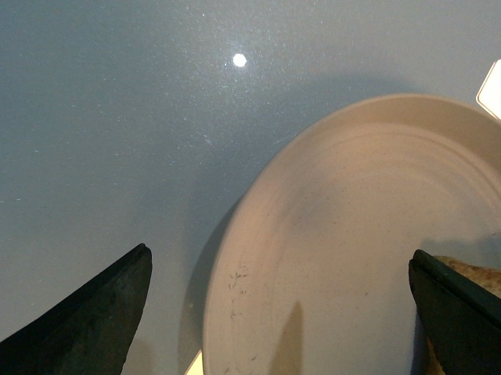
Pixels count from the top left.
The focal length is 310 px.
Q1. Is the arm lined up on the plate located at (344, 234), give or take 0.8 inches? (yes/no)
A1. No

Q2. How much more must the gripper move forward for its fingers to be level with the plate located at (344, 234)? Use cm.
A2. 5.2 centimetres

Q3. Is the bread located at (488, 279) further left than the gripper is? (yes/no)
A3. No

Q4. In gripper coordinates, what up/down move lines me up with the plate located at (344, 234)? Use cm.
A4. Down by 3.1 centimetres

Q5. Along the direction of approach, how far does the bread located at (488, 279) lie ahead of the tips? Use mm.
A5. 36 millimetres

